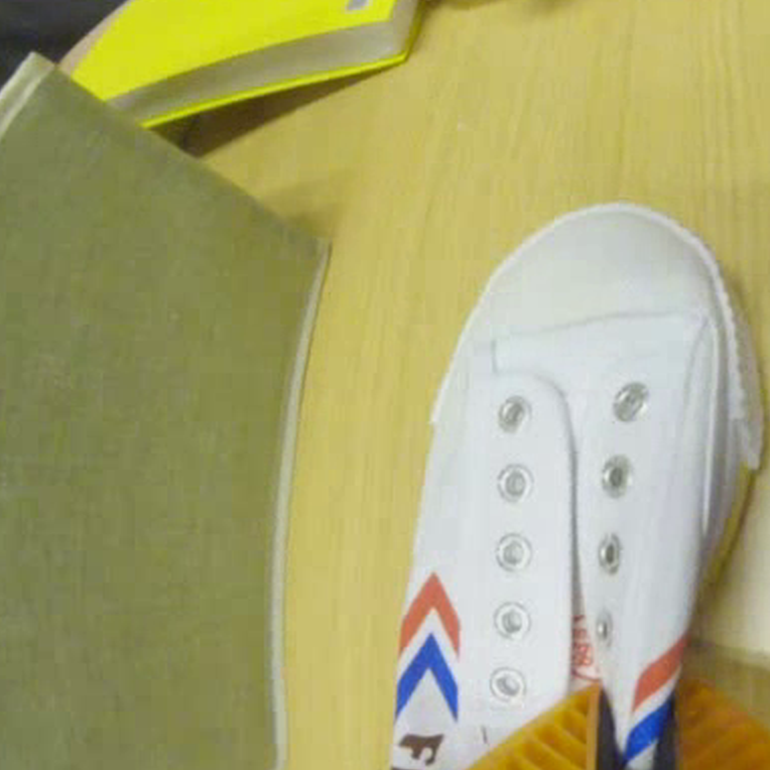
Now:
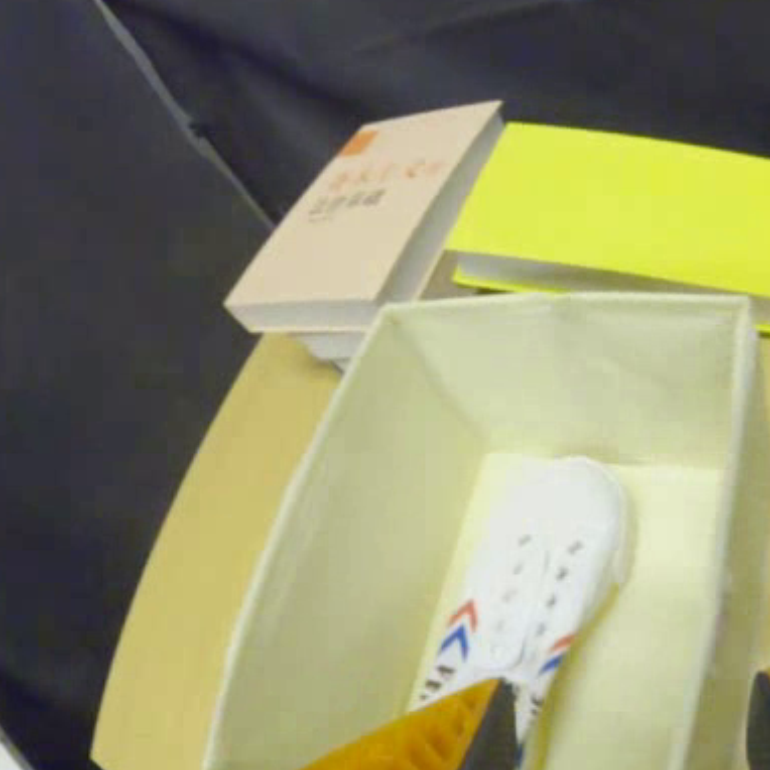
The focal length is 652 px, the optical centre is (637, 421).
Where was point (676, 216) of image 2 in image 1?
[244, 8]
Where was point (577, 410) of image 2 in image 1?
hidden
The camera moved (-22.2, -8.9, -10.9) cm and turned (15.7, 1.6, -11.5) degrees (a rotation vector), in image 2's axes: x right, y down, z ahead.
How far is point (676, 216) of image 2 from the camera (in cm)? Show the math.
Match in image 1: (244, 8)
Lens distortion: too large to triangulate
Estimated depth ≈ 43.6 cm
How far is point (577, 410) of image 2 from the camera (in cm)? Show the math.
Match in image 1: hidden, so can't triangulate
Estimated depth ≈ 36.4 cm
